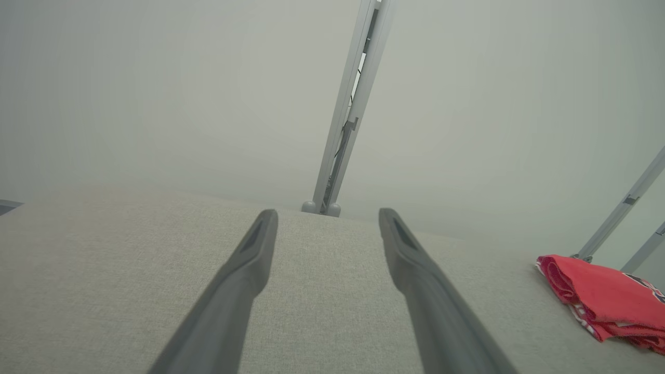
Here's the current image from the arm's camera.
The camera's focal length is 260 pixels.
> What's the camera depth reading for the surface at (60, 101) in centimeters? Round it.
Around 56 cm
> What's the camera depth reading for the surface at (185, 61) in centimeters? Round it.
Around 55 cm
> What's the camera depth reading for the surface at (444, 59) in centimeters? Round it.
Around 60 cm
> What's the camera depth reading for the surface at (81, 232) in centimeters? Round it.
Around 29 cm
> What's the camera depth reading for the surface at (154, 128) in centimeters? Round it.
Around 62 cm
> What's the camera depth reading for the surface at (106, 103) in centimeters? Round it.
Around 58 cm
